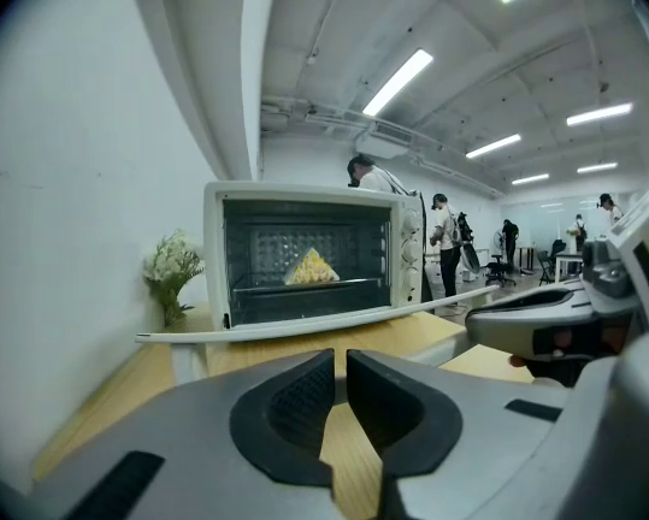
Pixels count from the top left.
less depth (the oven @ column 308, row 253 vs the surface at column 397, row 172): the oven @ column 308, row 253
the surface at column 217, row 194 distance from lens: 251 mm
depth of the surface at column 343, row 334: 331 mm
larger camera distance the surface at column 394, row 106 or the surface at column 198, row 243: the surface at column 394, row 106
